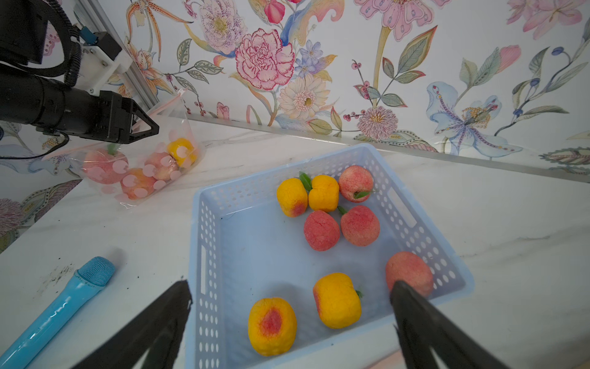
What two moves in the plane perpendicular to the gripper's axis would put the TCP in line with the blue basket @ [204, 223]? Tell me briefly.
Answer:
Move the gripper 5.6 inches left and 5.2 inches down.
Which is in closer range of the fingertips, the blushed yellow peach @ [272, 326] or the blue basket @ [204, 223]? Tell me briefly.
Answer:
Should be the blushed yellow peach.
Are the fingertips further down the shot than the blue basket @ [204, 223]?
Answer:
Yes.
